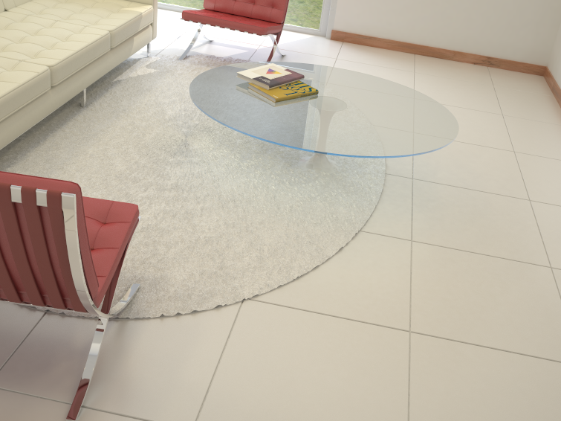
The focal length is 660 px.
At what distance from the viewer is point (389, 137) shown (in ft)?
11.1

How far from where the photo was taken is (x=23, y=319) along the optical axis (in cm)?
254

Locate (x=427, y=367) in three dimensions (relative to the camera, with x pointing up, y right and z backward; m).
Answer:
(-0.60, 0.56, -2.54)

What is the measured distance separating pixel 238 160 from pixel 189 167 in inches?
12.5

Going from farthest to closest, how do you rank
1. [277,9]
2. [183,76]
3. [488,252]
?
[277,9] > [183,76] > [488,252]

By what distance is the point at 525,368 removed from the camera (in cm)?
259

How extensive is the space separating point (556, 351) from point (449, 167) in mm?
1629

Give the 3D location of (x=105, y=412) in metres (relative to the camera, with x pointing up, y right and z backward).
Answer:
(-0.65, -0.57, -2.22)

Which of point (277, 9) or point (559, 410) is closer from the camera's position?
point (559, 410)

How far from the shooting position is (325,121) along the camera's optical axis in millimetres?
3466

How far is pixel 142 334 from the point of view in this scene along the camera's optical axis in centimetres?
254

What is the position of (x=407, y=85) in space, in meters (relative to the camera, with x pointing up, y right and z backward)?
(1.04, 1.06, -5.37)

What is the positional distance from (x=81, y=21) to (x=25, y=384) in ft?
9.21

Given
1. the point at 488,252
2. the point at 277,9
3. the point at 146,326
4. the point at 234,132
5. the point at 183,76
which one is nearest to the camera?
the point at 146,326

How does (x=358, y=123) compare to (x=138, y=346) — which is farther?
(x=358, y=123)

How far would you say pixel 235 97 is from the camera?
3620 millimetres

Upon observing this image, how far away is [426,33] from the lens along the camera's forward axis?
6.07 meters

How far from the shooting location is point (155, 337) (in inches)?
99.7

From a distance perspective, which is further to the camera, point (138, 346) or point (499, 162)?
point (499, 162)

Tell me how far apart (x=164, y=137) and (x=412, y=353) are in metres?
2.09

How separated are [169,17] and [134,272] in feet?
13.3

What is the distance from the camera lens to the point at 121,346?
2.47 meters

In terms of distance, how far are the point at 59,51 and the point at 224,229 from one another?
5.10 ft
